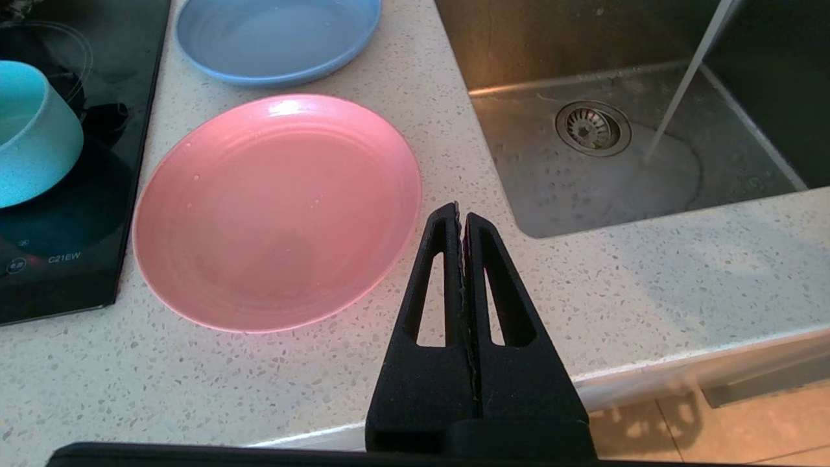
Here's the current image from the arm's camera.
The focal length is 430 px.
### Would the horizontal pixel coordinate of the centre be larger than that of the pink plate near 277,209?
yes

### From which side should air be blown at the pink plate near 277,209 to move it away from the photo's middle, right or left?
right

